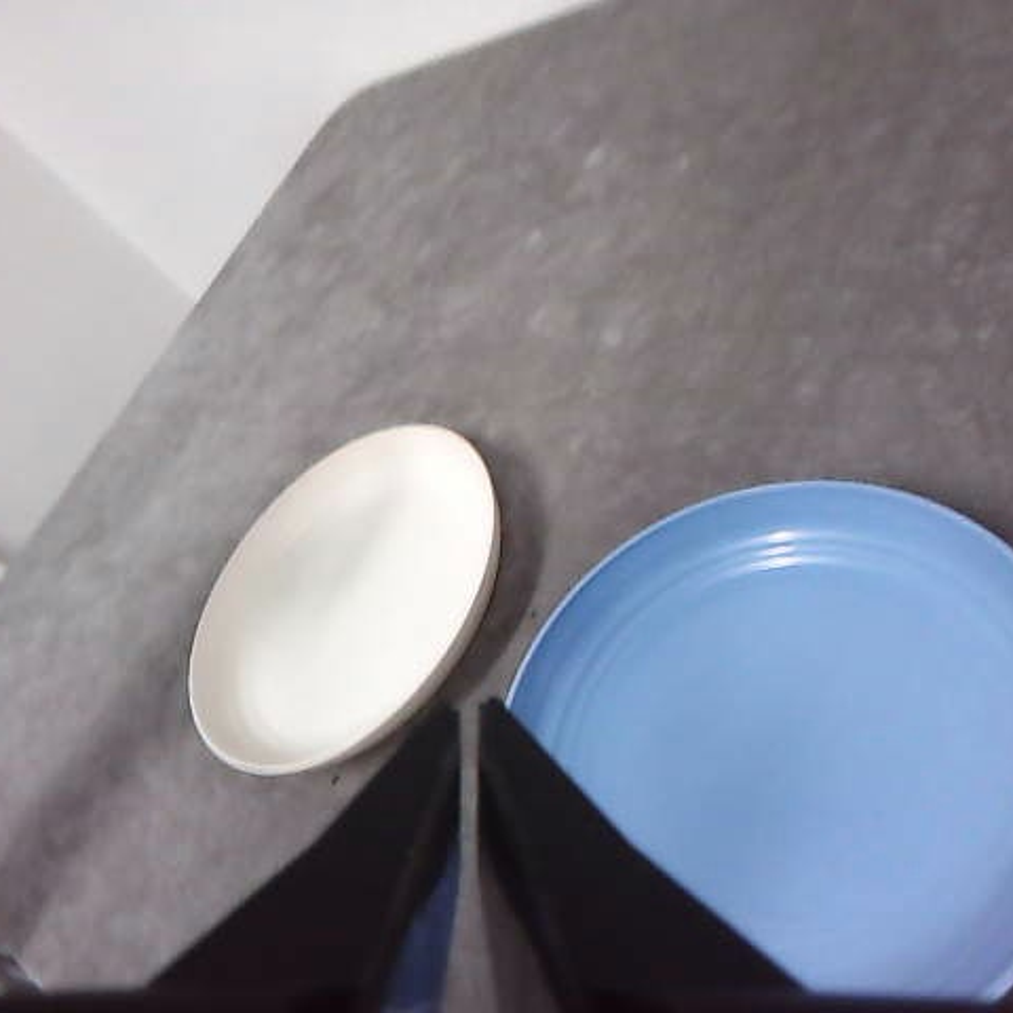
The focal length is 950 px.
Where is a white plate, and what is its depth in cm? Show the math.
Pixel: (347, 602)
Endpoints: (228, 761), (466, 443)
Apparent size = √((466 - 228)² + (761 - 443)²) = 397 px
Actual size ≈ 19.7 cm
Distance from the camera = focal length · actual size / apparent size = 950 · 19.7 / 397 = 47.1 cm
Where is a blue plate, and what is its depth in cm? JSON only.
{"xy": [815, 686], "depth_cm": 32.9}
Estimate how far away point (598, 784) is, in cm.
35.3
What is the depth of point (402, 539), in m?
0.514
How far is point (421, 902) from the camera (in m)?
0.086
